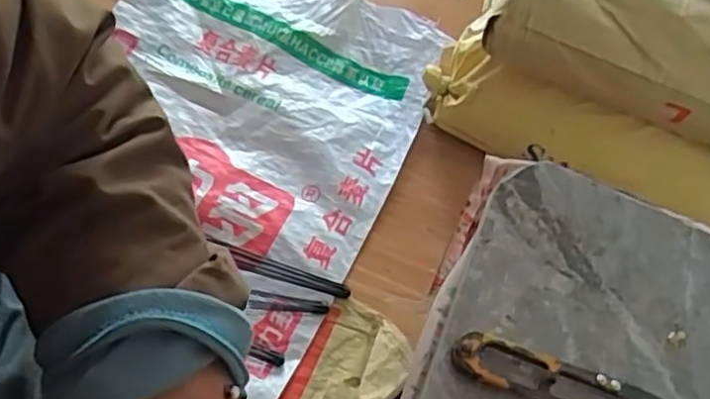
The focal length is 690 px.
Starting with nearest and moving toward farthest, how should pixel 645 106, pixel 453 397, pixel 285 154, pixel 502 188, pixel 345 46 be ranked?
1. pixel 453 397
2. pixel 502 188
3. pixel 645 106
4. pixel 285 154
5. pixel 345 46

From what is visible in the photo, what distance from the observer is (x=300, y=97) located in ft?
4.245

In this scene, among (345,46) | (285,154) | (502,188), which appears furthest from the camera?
(345,46)

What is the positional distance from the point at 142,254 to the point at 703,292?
276 mm

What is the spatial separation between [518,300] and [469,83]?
88.3cm

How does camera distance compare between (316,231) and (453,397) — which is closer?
(453,397)

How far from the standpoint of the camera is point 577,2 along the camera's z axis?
1.042m

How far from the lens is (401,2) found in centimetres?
144.3

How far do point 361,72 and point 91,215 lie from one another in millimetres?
1116

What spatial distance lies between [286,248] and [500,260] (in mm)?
827

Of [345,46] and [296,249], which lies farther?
[345,46]

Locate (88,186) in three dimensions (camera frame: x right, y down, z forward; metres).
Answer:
(-0.103, -0.005, 0.264)

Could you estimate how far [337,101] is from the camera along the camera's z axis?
4.300 feet

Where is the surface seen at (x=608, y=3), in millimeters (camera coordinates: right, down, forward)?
(370, -288, 1041)

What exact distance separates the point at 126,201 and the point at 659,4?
3.279 ft

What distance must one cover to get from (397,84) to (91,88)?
109.3 centimetres

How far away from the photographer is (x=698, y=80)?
3.474ft

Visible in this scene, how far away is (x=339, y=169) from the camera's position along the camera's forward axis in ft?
4.058

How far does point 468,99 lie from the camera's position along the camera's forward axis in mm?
1218

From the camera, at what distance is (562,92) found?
116.2cm

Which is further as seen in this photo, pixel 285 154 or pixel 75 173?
pixel 285 154

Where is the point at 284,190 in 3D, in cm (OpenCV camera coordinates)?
(-12.5, -1.6, 121.0)

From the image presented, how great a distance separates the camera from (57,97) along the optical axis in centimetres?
25.4
